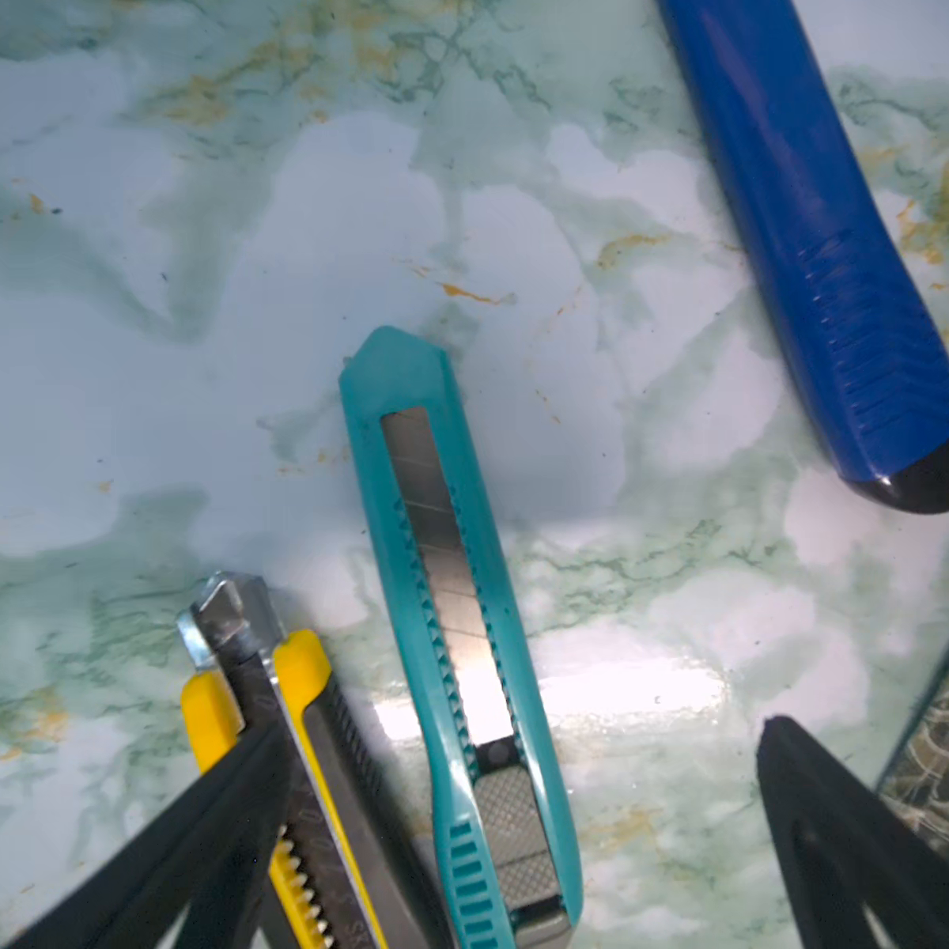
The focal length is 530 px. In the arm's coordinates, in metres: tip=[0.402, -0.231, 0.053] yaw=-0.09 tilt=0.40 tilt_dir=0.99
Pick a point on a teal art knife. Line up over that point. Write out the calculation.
Teal art knife: at (452, 625)
Spot straight below the gripper: (493, 669)
Gap right in the image ≈ -0.009 m
Gap up in the image ≈ 0.010 m
Image right, in the arm's axes = (cos(yaw), sin(yaw)) = (cos(-0.09), sin(-0.09)) = (0.996, -0.090)
Image up, in the arm's axes = (-sin(yaw), cos(yaw)) = (0.090, 0.996)
Move = gap right * image right + gap up * image up = -0.009 * (0.996, -0.090) + 0.010 * (0.090, 0.996) = (-0.008, 0.011) m
New position = tip + move = (0.402, -0.231) + (-0.008, 0.011) = (0.394, -0.220) m
Length of the move = sqrt((-0.008)^2 + 0.011^2) = 0.014 m
Already lined up (within 0.02 m)? 0.014 < 0.02, so yes
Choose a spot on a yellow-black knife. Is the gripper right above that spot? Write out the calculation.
Yellow-black knife: at (307, 739)
Spot straight below the gripper: (493, 669)
Gap right in the image ≈ -0.040 m
Gap up in the image ≈ -0.010 m
Image right, in the arm's axes = (cos(yaw), sin(yaw)) = (cos(-0.09), sin(-0.09)) = (0.996, -0.090)
Image up, in the arm's axes = (-sin(yaw), cos(yaw)) = (0.090, 0.996)
Move = gap right * image right + gap up * image up = -0.040 * (0.996, -0.090) + (-0.010) * (0.090, 0.996) = (-0.041, -0.006) m
New position = tip + move = (0.402, -0.231) + (-0.041, -0.006) = (0.361, -0.237) m
Length of the move = sqrt((-0.041)^2 + (-0.006)^2) = 0.041 m
Lined up (within 0.02 m)? 0.041 >= 0.02, so no
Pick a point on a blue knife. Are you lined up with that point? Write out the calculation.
Blue knife: at (825, 272)
Spot straight below the gripper: (493, 669)
Gap right in the image ≈ 0.077 m
Gap up in the image ≈ 0.084 m
Image right, in the arm's axes = (cos(yaw), sin(yaw)) = (cos(-0.09), sin(-0.09)) = (0.996, -0.090)
Image up, in the arm's axes = (-sin(yaw), cos(yaw)) = (0.090, 0.996)
Move = gap right * image right + gap up * image up = 0.077 * (0.996, -0.090) + 0.084 * (0.090, 0.996) = (0.084, 0.077) m
New position = tip + move = (0.402, -0.231) + (0.084, 0.077) = (0.486, -0.154) m
Length of the move = sqrt(0.084^2 + 0.077^2) = 0.114 m
Lined up (within 0.02 m)? 0.114 >= 0.02, so no
